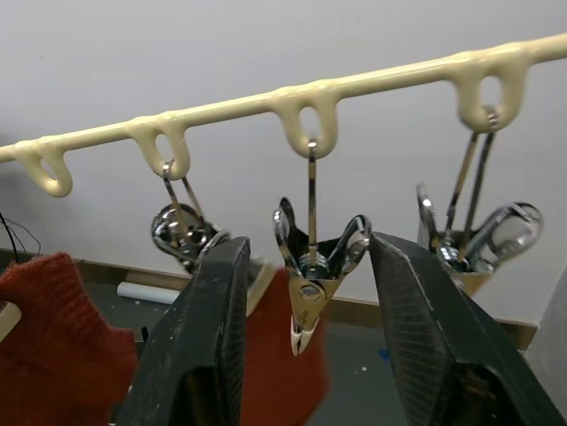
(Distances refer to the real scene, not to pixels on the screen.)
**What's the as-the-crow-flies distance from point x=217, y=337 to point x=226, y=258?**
I'd say 2.3 cm.

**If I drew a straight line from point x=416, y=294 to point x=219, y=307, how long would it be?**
Roughly 3.8 cm.

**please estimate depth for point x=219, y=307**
Somewhere near 6.8 cm.

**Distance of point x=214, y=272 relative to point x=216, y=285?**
The distance is about 0.4 cm.

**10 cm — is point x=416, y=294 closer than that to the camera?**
yes

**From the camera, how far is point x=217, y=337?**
I'd say 6.3 cm.

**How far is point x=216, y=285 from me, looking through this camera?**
It's about 7.4 cm away.

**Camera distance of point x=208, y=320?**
Maybe 6.6 cm.

